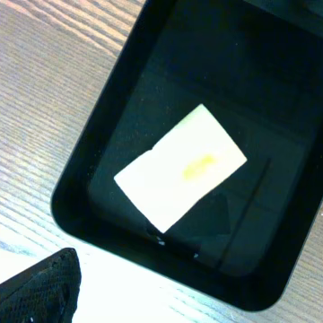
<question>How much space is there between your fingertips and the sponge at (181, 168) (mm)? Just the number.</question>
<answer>132</answer>
